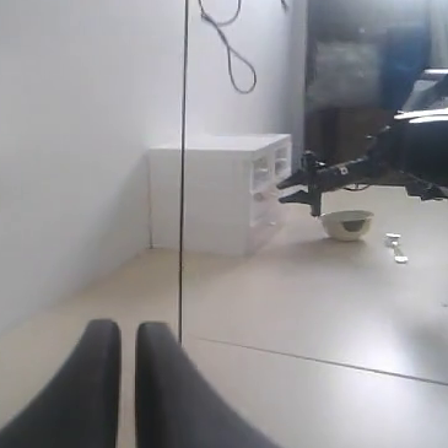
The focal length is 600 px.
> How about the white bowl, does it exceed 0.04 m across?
yes
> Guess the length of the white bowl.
about 0.11 m
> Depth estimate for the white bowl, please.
about 1.40 m
